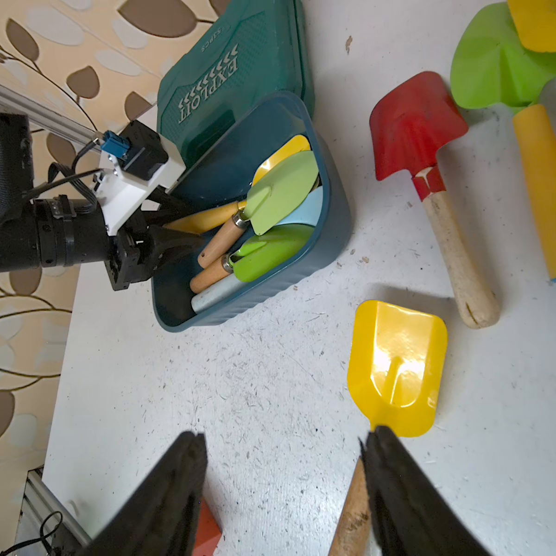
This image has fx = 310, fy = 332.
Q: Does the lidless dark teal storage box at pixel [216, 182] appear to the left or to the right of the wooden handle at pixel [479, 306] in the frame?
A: Left.
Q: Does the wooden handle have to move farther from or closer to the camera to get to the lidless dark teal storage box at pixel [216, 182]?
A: Farther.
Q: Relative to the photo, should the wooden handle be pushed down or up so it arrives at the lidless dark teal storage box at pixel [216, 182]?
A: Up.
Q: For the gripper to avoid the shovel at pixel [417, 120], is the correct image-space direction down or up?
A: Down.
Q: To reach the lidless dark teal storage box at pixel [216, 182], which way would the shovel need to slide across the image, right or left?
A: Left.
